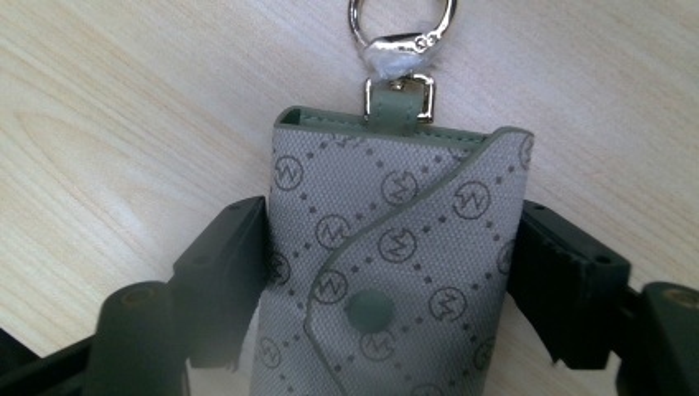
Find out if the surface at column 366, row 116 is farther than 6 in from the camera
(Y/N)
N
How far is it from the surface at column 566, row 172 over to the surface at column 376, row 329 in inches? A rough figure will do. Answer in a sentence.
My estimate is 3 in.
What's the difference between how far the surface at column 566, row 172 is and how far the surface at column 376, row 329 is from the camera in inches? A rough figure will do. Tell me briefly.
Something like 1 in.
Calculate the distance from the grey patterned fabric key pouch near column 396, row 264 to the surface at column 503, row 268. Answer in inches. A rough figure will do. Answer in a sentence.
That's roughly 1 in.
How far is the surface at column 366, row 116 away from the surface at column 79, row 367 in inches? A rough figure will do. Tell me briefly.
About 3 in, straight-line.
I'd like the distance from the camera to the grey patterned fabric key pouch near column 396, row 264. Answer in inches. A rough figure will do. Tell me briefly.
3 in from the camera.
